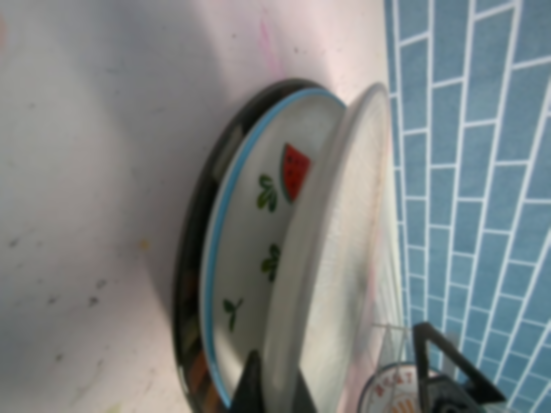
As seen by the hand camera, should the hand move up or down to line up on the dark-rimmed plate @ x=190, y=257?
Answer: Up.
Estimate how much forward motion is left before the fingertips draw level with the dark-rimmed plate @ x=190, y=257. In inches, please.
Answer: 0.6 inches.
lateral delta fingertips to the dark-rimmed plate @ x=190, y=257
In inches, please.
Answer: Left by 1.2 inches.
